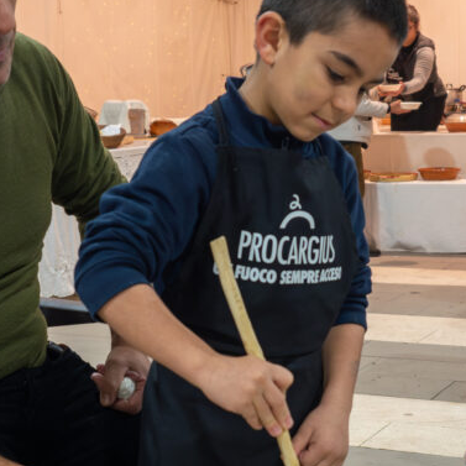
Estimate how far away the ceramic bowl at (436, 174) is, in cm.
712.5
